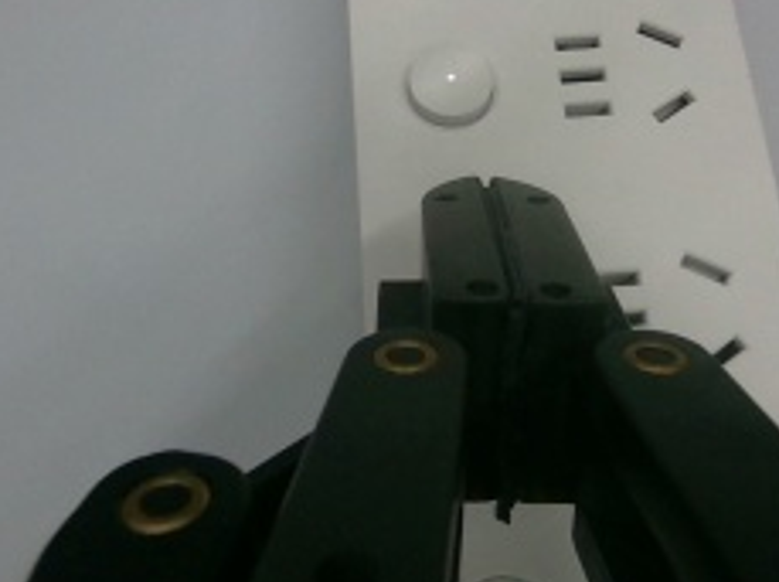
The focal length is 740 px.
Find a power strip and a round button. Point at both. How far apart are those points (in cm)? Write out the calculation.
Power strip: at (549, 62), depth: about 12.6 cm
Round button: at (450, 76), depth: about 12.3 cm
Difference in the image plane: about 1.7 cm
Depth difference = 12.6 - 12.3 = 0.3 cm
Distance = sqrt(difference in the image plane^2 + depth difference^2) = sqrt(1.7^2 + 0.3^2) = 1.7 cm
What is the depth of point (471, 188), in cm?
10.3
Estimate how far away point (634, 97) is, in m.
0.124
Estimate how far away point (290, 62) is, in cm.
16.2
